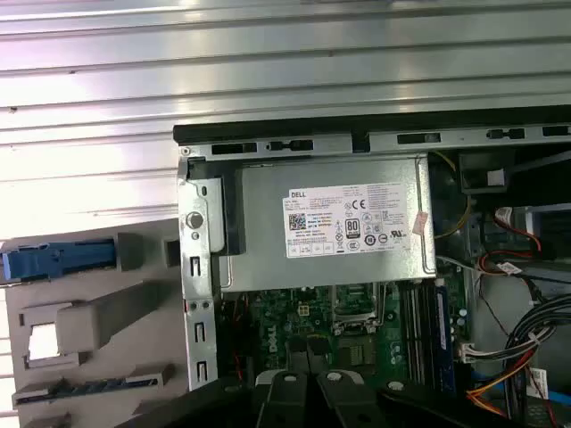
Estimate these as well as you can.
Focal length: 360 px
the surface at [95, 308] depth estimate: 231 mm.
depth to the disk located at [58, 260]: 247 mm.
measured depth of the surface at [384, 394]: 106 mm.
